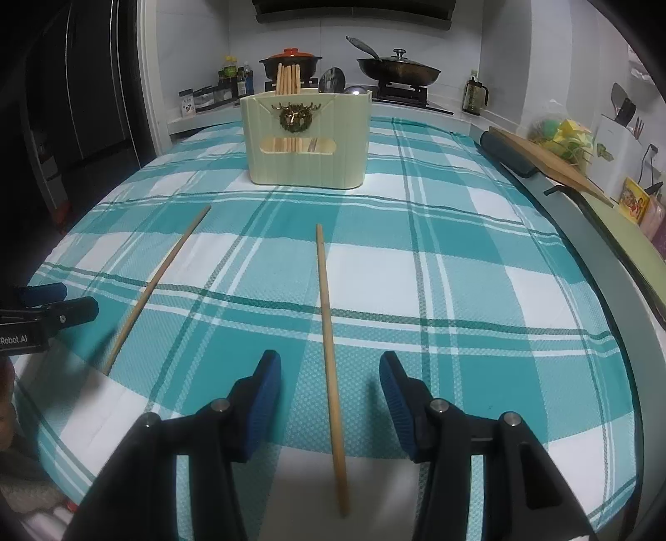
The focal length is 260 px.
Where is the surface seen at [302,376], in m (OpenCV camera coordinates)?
(-0.016, 0.053, 0.146)

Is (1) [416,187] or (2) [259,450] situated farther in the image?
(1) [416,187]

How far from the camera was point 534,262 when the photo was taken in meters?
0.22

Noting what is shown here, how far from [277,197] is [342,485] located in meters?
0.29

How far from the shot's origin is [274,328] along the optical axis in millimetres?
169

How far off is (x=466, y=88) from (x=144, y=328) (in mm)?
1448

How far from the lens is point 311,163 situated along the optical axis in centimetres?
28.6

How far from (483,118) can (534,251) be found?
94.0cm

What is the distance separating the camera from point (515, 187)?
1.204ft

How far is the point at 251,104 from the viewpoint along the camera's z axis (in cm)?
23.5

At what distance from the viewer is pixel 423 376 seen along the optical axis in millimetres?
145

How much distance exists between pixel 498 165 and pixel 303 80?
2.572ft

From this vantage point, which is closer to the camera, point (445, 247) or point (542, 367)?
point (542, 367)

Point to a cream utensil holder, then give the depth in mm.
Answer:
[306,137], 261 mm

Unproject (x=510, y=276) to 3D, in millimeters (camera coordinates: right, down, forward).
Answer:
(176, -11, 203)

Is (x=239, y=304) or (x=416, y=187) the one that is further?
(x=416, y=187)

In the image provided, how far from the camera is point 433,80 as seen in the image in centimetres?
65.2

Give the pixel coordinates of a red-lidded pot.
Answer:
(291, 62)

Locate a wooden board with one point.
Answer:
[549, 162]

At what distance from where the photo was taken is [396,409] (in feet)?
0.29

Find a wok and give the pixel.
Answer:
(396, 70)
